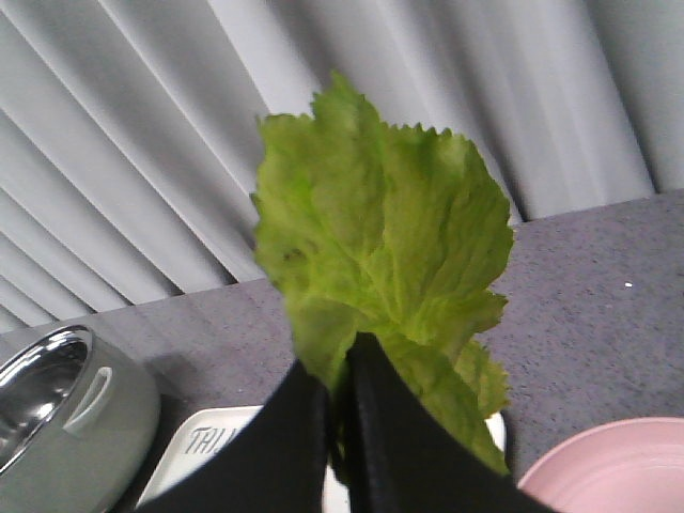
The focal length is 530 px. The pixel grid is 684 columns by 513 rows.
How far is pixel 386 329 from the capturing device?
122 millimetres

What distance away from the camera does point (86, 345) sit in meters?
0.66

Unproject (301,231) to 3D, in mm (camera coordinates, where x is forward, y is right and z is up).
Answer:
(104, -8, 2)

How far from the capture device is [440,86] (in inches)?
20.19

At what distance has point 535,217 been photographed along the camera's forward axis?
1.968 feet

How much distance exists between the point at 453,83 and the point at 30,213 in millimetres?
743

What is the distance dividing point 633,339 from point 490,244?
1.164 feet

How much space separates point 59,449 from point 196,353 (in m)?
0.24

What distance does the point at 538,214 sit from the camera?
59.6 cm

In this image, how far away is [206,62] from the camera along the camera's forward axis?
0.59 metres

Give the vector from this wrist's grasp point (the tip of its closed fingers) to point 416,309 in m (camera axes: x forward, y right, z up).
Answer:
(0.014, 0.019, 0.012)

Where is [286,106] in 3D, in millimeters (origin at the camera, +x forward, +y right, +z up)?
(587, -60, 148)

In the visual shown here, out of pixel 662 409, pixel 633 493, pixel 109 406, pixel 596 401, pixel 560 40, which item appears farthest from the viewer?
pixel 109 406

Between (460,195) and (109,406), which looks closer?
(460,195)

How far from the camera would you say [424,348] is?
0.13 m

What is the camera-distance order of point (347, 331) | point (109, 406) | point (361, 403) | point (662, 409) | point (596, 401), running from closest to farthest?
1. point (361, 403)
2. point (347, 331)
3. point (662, 409)
4. point (596, 401)
5. point (109, 406)

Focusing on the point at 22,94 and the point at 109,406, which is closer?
the point at 109,406

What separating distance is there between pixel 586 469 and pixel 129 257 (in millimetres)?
759

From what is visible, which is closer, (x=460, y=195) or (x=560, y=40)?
(x=460, y=195)

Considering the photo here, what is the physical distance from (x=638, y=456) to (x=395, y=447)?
1.139 feet

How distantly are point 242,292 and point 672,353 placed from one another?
0.58 meters

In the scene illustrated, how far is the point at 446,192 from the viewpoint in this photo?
0.12 m

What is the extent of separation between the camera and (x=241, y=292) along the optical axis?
82.0 centimetres

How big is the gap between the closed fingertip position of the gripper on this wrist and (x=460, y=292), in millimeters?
42

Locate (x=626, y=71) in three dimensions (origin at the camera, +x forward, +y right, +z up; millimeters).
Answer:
(464, 249, 147)

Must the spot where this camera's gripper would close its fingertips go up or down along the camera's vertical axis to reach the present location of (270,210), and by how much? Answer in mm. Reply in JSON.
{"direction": "up", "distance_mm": 36}

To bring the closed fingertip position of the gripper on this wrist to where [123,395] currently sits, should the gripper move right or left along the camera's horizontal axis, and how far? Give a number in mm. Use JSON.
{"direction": "left", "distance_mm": 236}
